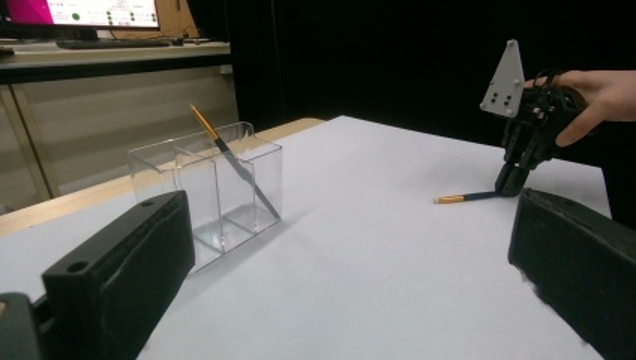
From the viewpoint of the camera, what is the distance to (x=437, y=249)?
0.319 meters

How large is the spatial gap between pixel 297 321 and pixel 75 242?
0.767 feet

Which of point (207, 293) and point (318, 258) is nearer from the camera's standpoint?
point (207, 293)

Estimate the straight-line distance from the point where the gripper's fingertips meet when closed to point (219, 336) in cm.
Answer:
16.9

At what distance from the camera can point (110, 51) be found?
1.332 meters

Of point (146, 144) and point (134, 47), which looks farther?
point (146, 144)

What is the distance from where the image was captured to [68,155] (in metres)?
1.322

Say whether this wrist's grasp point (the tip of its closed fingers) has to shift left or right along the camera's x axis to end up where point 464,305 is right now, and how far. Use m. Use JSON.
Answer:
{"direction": "right", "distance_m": 0.106}

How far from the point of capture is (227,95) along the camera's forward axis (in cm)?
197.6

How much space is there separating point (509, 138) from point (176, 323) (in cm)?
43.3

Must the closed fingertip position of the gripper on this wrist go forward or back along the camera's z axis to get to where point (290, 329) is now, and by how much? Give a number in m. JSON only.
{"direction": "forward", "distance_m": 0.118}

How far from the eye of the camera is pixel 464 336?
230 millimetres

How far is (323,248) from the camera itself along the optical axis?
31.6 cm

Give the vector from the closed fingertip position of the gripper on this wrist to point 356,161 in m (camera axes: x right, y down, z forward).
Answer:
(0.052, -0.035, 0.412)

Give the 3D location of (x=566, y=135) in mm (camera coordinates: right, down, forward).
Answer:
(282, -49, 364)

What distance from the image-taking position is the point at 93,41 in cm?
151.6

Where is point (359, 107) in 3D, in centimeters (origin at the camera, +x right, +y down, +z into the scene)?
(20.3, -34.9, 158.0)

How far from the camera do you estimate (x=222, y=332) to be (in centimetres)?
22.6

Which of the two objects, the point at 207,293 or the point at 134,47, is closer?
the point at 207,293

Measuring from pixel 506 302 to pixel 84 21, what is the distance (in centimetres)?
187.3

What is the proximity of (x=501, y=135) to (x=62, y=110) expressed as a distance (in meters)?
1.693

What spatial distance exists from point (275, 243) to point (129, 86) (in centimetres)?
148.0

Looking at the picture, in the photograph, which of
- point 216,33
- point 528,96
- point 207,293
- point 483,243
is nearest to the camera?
point 207,293

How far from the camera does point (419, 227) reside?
13.97 inches

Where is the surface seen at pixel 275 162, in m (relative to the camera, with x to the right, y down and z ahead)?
(-0.042, -0.016, 0.321)

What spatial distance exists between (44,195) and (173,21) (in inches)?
104.24

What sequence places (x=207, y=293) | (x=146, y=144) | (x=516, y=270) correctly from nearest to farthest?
(x=207, y=293) → (x=516, y=270) → (x=146, y=144)
